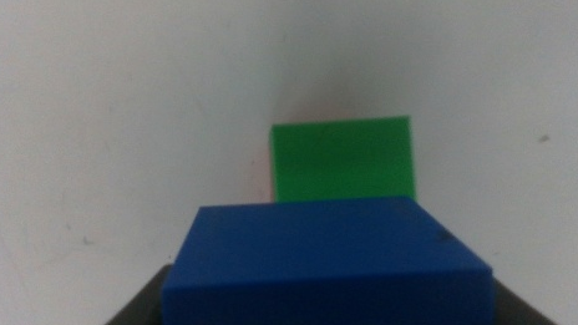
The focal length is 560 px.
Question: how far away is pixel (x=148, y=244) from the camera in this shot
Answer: 28.9 cm

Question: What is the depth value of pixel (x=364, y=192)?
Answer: 19.8 cm

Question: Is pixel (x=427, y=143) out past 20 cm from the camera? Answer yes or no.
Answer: Yes

